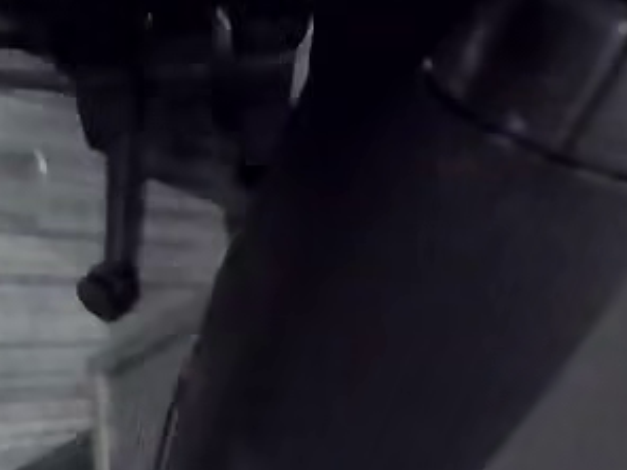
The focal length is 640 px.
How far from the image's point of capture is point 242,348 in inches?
2.46

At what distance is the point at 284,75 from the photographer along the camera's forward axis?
0.423ft

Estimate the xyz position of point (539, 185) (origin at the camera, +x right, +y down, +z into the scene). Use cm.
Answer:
(1.6, -0.4, 5.0)

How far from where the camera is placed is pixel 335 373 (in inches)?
2.37

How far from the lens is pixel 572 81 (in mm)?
45

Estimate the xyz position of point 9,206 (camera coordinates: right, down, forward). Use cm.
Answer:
(-38.3, -3.5, 77.1)

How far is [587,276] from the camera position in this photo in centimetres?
5.3

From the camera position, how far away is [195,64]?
0.13m

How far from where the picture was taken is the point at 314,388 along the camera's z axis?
0.06 m

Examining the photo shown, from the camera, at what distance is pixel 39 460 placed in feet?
2.30

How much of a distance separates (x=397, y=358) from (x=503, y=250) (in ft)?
0.04

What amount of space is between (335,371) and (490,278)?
16mm

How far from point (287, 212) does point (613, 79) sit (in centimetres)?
2.6

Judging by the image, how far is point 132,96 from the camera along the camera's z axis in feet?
0.44

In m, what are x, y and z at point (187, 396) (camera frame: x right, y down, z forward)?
(-0.014, 0.018, 0.071)
